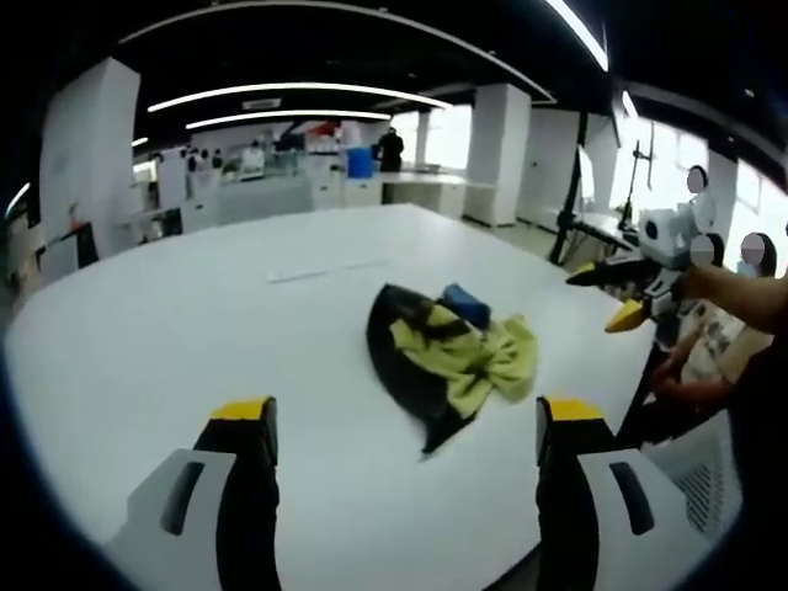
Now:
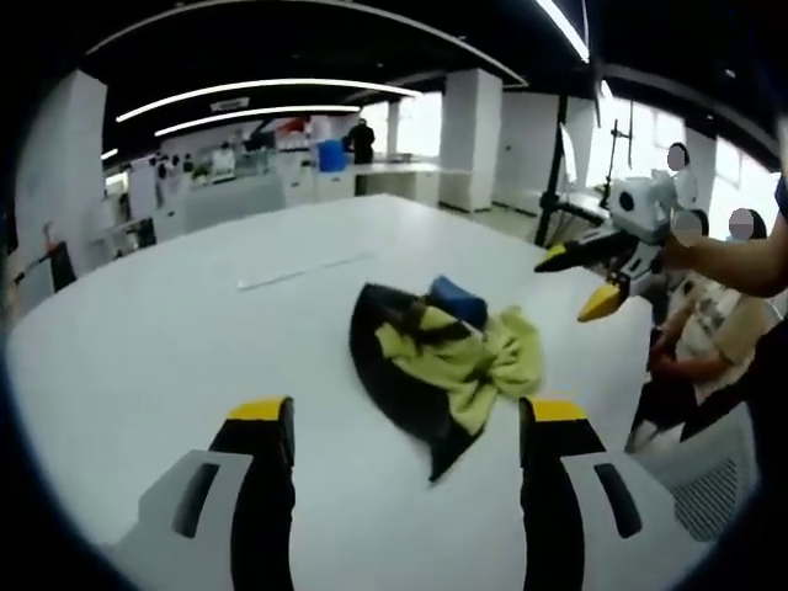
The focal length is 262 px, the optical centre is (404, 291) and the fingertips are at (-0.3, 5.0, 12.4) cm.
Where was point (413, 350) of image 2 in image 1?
[421, 343]
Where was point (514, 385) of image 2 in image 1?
[507, 382]
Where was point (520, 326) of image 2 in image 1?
[520, 333]
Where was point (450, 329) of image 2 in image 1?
[452, 326]
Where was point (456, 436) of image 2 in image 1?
[449, 418]
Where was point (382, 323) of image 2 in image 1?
[396, 319]
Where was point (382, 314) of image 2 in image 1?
[396, 311]
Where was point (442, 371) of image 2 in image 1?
[444, 362]
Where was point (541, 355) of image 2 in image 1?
[536, 358]
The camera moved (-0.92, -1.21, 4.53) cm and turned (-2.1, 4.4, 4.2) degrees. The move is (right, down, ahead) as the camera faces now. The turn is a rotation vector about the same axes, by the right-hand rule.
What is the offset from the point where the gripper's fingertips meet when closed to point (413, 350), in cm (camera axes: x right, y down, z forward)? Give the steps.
Match in image 1: (421, 343)
Lens distortion: small
Corrected for the turn = (421, 343) rotated by (2.1, -4.4, -4.2) degrees = (404, 332)
Parallax in y = 332 - 350 = -18 px
Pixels from centre = 332 - 291 = 41 px
Depth = (focal length * move down - pixels from centre * move ahead) / parallax = (262 * (-1.21) - 41 * 4.53) / (-18) = (-317.02 - 185.73) / (-18) = -502.75 / (-18) = 27.9 cm
Right of the camera = (x - centre x) * depth / focal length = (413 - 404) * 27.9 / 262 = 1.0 cm
Down from the camera = (y - centre y) * depth / focal length = (350 - 291) * 27.9 / 262 = 6.3 cm
From the fingertips = (right, down, depth) - fingertips = (1.0, 6.3, 27.9) - (-0.3, 5.0, 12.4) = (1.3, 1.3, 15.5) cm
If I closed now, would that point be between the fingertips? no
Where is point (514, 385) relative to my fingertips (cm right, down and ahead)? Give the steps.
Match in image 1: (507, 382)
Lens distortion: large, but it mostly cancels out here
Corrected for the turn = (507, 382) rotated by (2.1, -4.4, -4.2) degrees = (489, 362)
Parallax in x = 489 - 514 = -25 px
Pixels from centre = 489 - 404 = 85 px
Depth = (focal length * move right - pixels from centre * move ahead) / parallax = (262 * (-0.92) - 85 * 4.53) / (-25) = (-241.04 - 385.05) / (-25) = -626.09 / (-25) = 25.0 cm
Right of the camera ~ 11.8 cm
Down from the camera ~ 10.2 cm
From the fingertips = (right, down, depth) - fingertips = (11.8, 10.2, 25.0) - (-0.3, 5.0, 12.4) = (12.1, 5.2, 12.6) cm
If I closed now, would that point be between the fingertips? no
